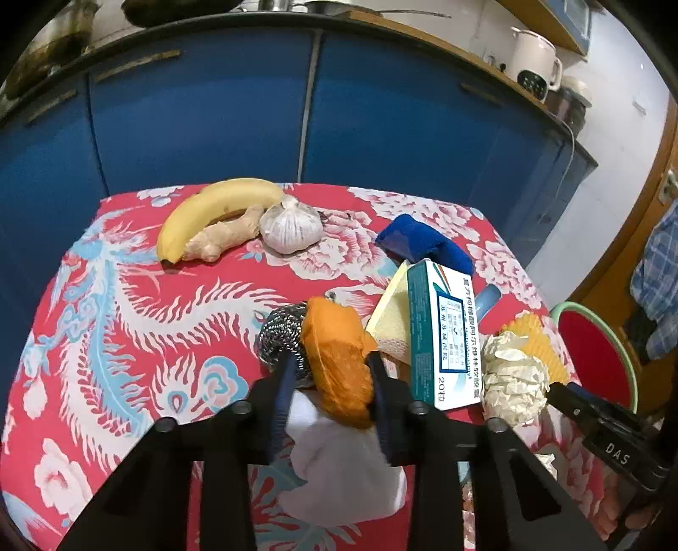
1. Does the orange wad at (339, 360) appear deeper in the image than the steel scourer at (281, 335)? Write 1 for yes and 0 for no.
0
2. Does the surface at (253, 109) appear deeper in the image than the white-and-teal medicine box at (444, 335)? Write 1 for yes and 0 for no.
1
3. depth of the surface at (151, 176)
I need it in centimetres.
approx. 34.7 centimetres
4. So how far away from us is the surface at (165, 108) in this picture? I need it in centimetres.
approx. 27.1 centimetres
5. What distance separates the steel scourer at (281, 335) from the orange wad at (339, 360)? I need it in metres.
approx. 0.038 metres
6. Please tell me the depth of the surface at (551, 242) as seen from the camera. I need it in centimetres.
approx. 96.1 centimetres
